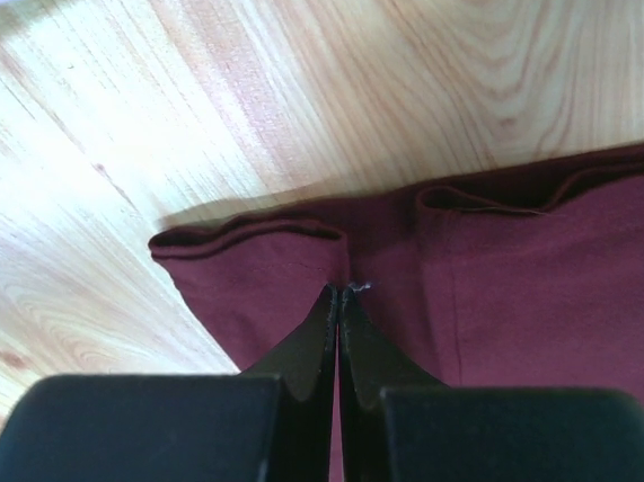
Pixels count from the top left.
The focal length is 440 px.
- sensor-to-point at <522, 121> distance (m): 0.12
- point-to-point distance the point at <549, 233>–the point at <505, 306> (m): 0.04
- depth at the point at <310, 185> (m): 0.14
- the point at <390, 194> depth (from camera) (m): 0.14
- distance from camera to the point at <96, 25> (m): 0.12
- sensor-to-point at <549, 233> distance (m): 0.14
